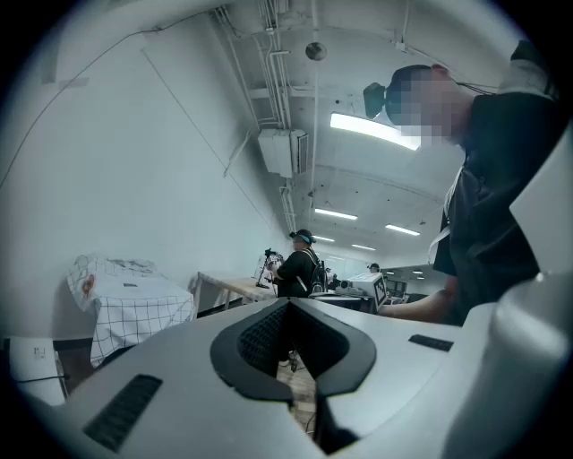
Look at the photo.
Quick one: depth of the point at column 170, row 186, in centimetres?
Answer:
99.0 centimetres
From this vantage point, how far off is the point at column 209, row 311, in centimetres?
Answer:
182.4 centimetres
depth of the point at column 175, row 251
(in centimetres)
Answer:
117.0 centimetres
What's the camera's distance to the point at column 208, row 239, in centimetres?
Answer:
164.8 centimetres
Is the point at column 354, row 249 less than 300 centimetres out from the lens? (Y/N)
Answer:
N
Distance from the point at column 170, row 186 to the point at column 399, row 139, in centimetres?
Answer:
254.3 centimetres
